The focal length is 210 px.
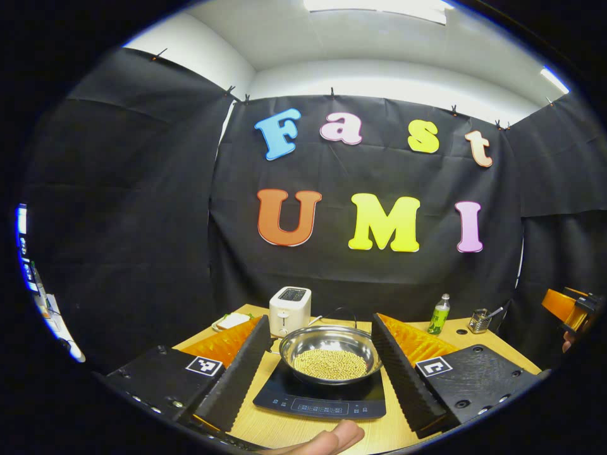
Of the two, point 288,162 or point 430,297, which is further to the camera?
point 288,162

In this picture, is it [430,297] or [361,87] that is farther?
[361,87]

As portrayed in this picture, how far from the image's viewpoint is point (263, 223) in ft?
3.13

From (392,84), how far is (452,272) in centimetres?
141.2

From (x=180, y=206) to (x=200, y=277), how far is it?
0.40 metres

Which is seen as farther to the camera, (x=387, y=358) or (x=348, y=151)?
(x=348, y=151)

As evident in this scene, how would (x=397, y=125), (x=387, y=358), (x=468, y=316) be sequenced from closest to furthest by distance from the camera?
(x=387, y=358), (x=468, y=316), (x=397, y=125)

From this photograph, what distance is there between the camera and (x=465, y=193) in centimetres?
75.0

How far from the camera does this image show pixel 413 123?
854 mm

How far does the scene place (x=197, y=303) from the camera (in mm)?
860

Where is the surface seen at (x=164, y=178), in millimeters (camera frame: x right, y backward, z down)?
(-647, -744, -253)

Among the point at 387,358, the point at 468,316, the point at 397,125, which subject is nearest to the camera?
the point at 387,358

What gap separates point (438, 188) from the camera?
2.604 feet

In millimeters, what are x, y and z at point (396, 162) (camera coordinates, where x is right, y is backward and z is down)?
(441, -861, -362)

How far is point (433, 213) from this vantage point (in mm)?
799

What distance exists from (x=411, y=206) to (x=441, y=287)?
0.47 meters

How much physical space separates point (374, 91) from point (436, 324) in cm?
149.5

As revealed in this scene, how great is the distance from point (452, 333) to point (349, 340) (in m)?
0.44

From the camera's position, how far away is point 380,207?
0.87m

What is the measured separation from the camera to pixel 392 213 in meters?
0.85

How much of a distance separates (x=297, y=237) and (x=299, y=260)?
0.12 meters

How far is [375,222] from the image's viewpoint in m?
0.87

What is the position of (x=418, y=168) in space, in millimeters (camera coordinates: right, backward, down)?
(555, -833, -334)
